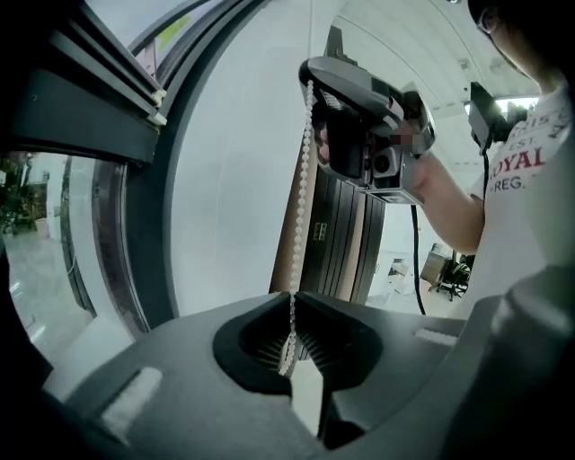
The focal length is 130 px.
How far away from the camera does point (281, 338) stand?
85 millimetres

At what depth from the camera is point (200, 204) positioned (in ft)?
0.808

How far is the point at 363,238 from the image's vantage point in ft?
1.860

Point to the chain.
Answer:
(303, 180)

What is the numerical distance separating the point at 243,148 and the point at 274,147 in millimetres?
62

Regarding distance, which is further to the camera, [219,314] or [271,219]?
[271,219]

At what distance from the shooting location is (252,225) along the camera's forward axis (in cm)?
28.3

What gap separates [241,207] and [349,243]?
0.467 meters

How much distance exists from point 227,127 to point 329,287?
0.669 meters

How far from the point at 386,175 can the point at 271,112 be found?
0.865ft

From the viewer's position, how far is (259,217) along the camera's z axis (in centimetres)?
28.3

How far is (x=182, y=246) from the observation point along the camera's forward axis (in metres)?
0.254

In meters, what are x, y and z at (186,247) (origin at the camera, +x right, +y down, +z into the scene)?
(-0.226, 0.042, 0.256)

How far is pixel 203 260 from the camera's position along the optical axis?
272 millimetres

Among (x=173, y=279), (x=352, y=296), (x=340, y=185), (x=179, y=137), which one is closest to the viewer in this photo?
(x=179, y=137)

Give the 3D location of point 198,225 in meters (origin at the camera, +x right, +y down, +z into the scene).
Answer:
(-0.191, -0.005, 0.254)

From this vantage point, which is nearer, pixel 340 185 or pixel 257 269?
pixel 257 269

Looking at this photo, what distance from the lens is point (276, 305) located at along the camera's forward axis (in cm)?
8.2
